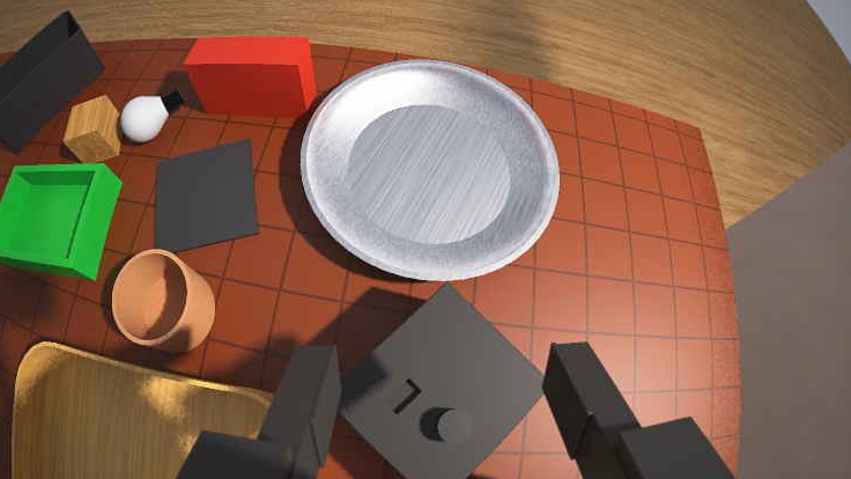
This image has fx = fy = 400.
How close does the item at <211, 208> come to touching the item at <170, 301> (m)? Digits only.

0.012

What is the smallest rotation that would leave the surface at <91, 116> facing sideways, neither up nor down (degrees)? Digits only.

90

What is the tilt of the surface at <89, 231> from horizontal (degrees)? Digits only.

90

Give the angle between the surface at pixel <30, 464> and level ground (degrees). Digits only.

90

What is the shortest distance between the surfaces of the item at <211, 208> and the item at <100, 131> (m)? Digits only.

0.047

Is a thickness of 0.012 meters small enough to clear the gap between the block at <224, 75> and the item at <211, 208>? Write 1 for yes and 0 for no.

1

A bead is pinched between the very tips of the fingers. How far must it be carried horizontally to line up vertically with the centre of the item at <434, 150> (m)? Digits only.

0.146

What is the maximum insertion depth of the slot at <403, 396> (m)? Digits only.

0.004

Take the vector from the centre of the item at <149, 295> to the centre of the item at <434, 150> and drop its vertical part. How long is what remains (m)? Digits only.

0.201

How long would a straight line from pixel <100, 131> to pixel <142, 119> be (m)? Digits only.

0.040

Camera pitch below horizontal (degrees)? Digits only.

67

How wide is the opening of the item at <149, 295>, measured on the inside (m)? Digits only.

0.052

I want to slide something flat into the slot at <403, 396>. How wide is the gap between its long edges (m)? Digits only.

0.009

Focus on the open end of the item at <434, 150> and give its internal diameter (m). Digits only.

0.170

